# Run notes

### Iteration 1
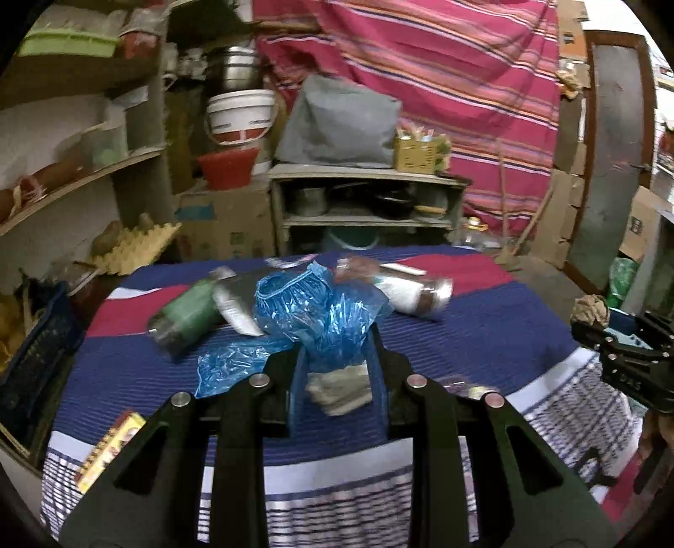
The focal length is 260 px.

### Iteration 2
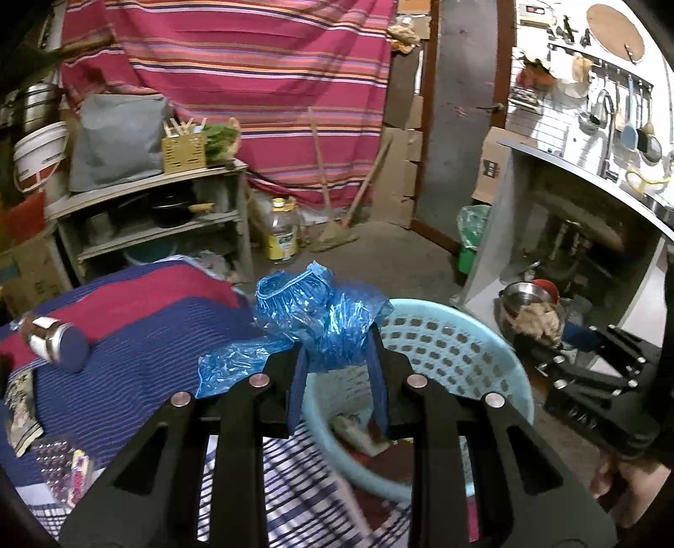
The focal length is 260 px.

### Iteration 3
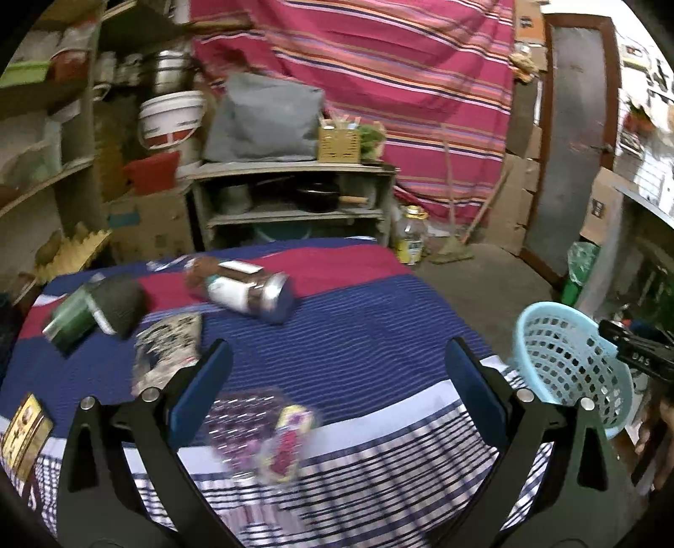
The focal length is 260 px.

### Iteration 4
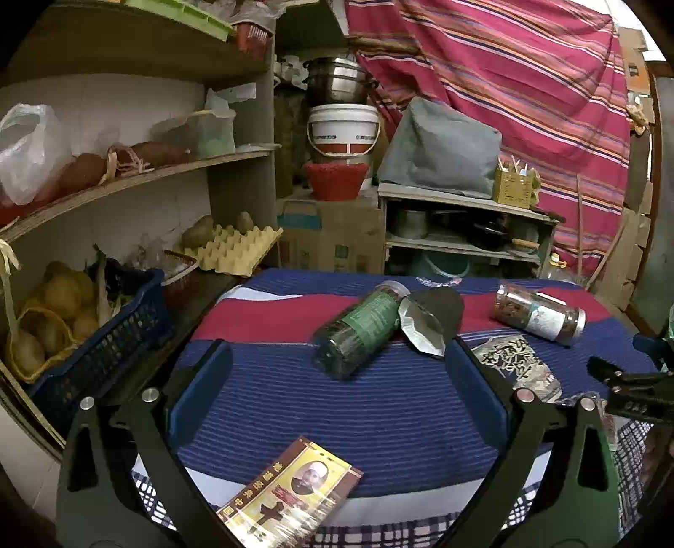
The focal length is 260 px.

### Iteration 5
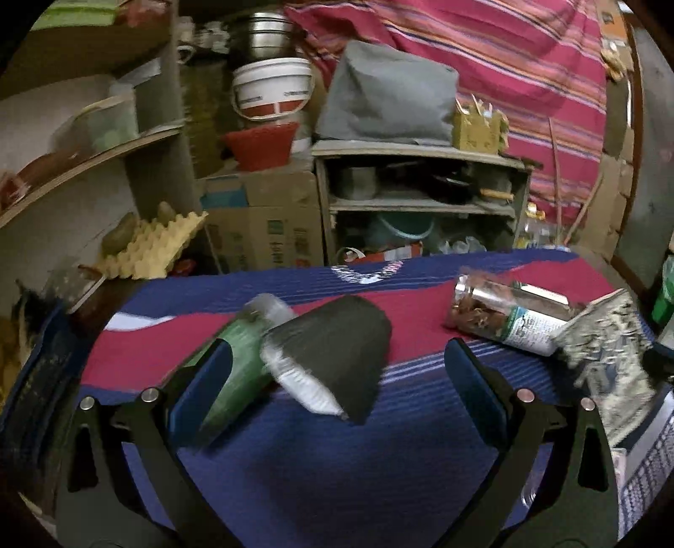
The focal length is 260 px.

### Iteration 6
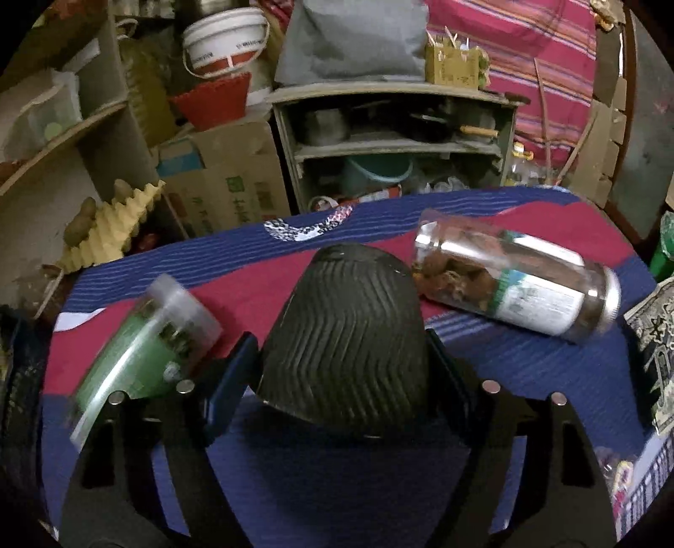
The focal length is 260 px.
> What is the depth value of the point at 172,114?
62.4 cm
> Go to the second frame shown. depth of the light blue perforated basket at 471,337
30.5 cm
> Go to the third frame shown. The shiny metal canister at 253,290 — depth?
27.0 cm
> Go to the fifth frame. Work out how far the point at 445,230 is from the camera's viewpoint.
104.5 cm
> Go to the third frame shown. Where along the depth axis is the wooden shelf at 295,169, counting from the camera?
83.3 cm
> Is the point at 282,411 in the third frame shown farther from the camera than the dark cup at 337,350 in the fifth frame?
Yes
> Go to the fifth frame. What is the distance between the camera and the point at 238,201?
67.6 cm
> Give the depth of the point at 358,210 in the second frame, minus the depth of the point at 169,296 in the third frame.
142.0 cm
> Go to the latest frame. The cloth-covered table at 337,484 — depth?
9.9 cm
